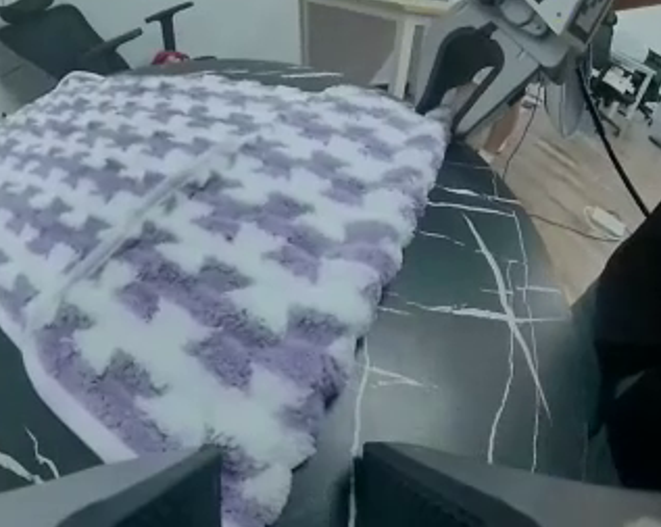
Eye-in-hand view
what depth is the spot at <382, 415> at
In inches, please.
4.7
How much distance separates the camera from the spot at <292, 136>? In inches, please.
9.6
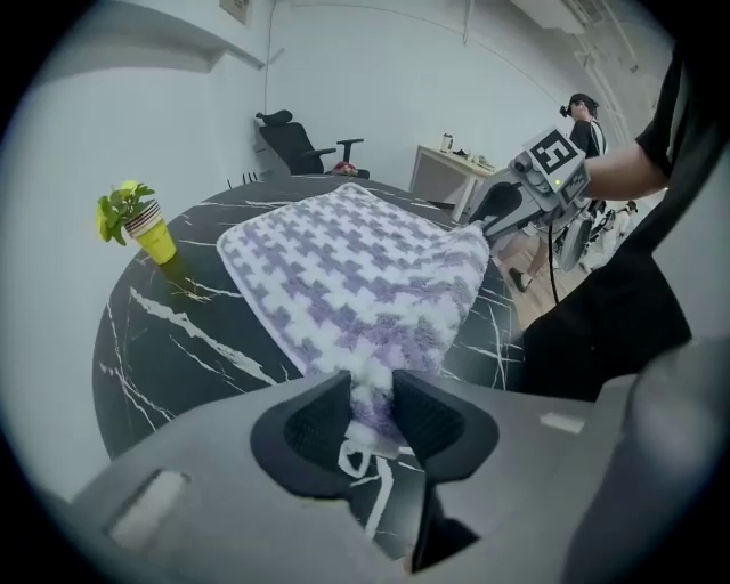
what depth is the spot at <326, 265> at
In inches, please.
8.7
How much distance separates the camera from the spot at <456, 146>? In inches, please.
61.1
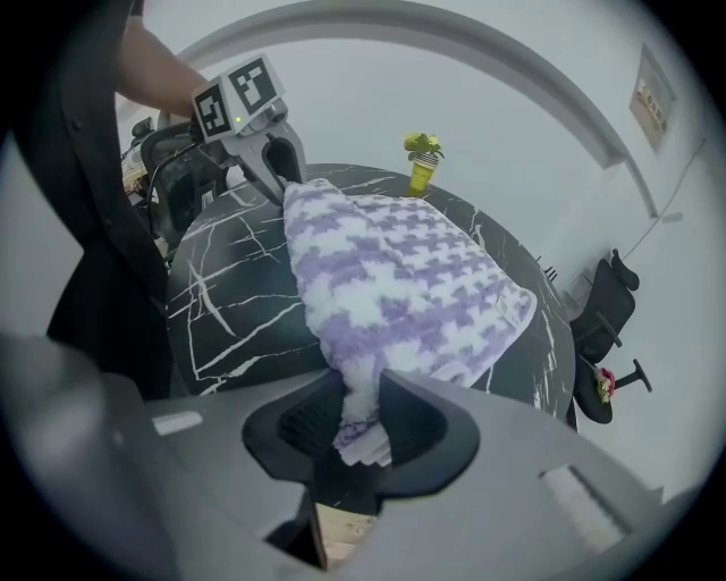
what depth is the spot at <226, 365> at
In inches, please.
4.0
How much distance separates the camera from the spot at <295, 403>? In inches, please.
2.4
